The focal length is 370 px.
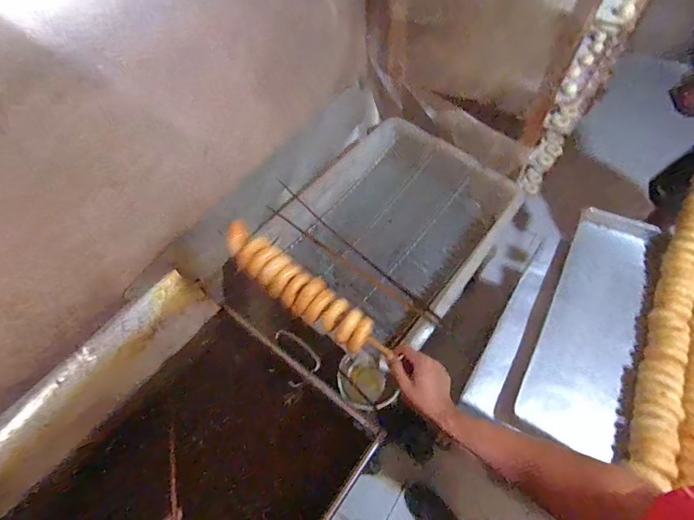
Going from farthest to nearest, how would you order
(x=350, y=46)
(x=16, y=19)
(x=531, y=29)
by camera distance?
(x=350, y=46)
(x=531, y=29)
(x=16, y=19)

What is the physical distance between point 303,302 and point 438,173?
66.4 cm

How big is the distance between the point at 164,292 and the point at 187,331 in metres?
0.106

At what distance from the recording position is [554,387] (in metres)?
0.840

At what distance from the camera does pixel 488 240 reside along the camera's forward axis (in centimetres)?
105.5

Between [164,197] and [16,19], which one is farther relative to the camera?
[164,197]

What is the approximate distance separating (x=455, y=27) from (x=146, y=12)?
778 mm

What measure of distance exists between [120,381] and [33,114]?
1.848 feet

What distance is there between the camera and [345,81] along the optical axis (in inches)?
44.11

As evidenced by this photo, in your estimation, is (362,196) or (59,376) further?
(362,196)

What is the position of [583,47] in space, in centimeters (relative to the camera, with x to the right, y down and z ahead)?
(74.8, -67.2, 116.5)

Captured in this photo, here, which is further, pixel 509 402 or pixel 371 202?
pixel 371 202

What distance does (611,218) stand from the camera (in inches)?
41.67

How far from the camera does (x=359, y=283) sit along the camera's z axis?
1001 mm

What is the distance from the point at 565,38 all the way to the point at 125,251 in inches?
42.98

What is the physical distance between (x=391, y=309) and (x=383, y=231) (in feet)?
0.845

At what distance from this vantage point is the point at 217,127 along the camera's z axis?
812 mm

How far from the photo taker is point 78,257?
70.4 centimetres

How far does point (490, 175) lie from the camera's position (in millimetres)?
1057

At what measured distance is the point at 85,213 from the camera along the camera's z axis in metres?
0.667

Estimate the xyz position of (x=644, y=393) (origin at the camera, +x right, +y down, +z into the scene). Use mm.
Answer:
(618, 278, 765)

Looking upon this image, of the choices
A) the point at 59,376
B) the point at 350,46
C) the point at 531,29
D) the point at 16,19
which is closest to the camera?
the point at 16,19

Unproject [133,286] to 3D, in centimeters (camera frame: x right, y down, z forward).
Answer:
(-46.4, 5.9, 80.1)
